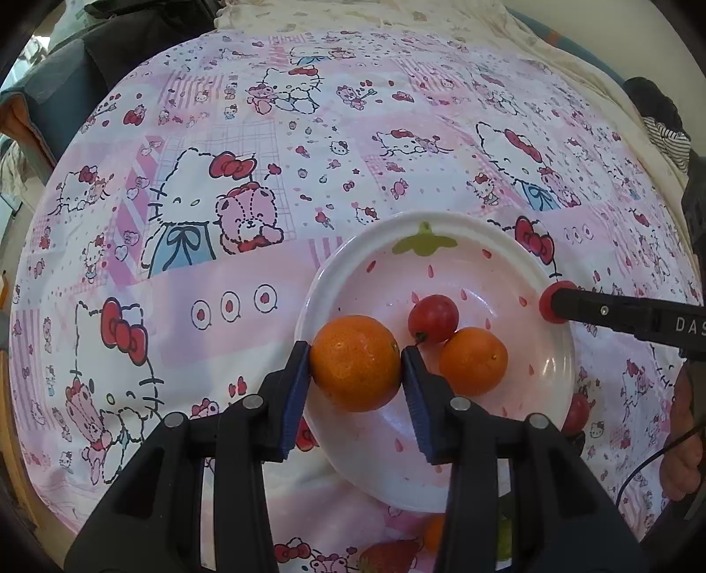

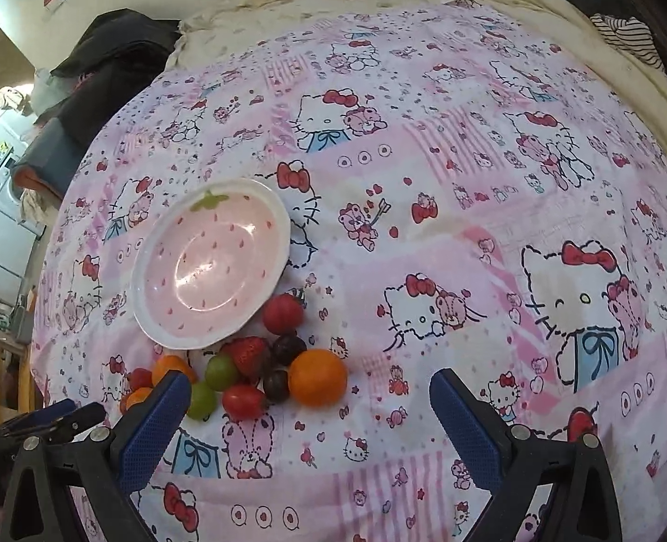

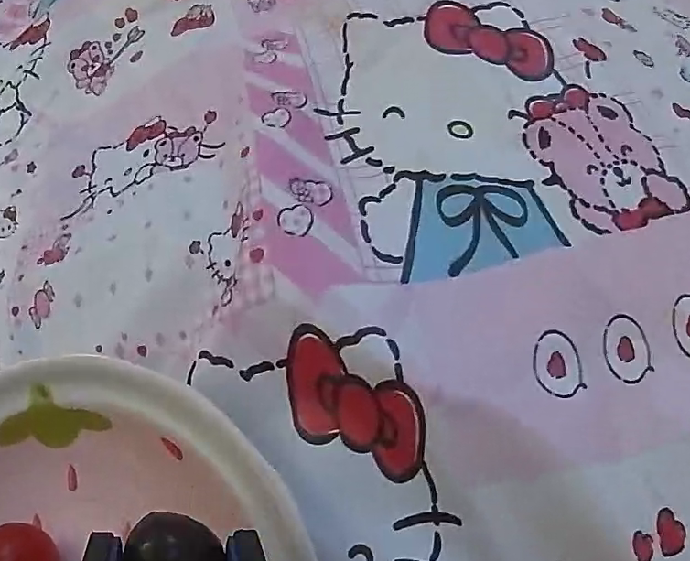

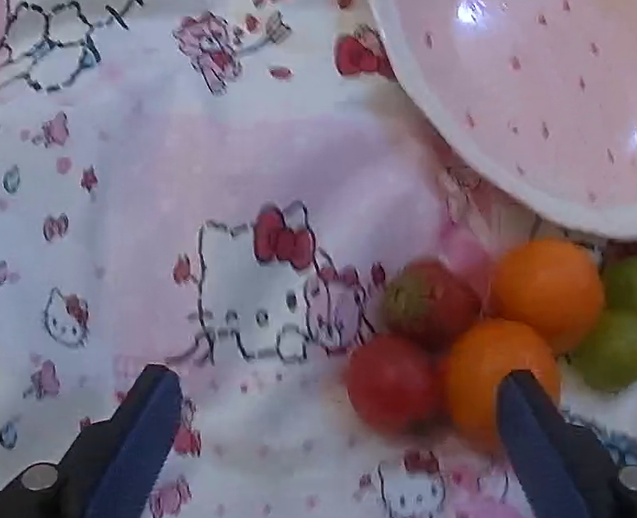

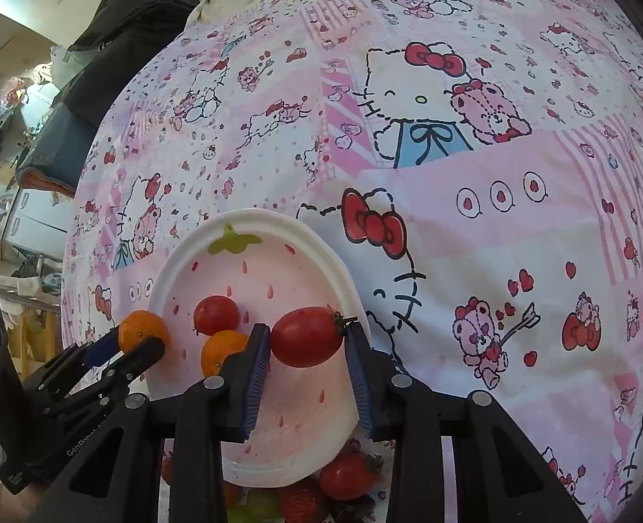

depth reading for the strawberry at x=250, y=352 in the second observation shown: 21 cm
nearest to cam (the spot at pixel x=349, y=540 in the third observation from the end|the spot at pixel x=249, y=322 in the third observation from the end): the spot at pixel x=349, y=540 in the third observation from the end
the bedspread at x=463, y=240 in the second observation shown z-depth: 23 cm
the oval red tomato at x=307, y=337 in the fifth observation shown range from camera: 11 cm
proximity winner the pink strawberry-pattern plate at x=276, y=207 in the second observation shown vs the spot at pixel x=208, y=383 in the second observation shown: the spot at pixel x=208, y=383 in the second observation shown
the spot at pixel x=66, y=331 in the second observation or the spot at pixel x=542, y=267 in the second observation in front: the spot at pixel x=542, y=267 in the second observation
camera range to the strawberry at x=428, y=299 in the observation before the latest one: 16 cm
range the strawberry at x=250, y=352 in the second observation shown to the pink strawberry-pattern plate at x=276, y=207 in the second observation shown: 15 cm
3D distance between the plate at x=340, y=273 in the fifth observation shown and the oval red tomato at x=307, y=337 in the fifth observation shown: 5 cm
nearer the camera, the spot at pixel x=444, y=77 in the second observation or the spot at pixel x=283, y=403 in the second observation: the spot at pixel x=283, y=403 in the second observation
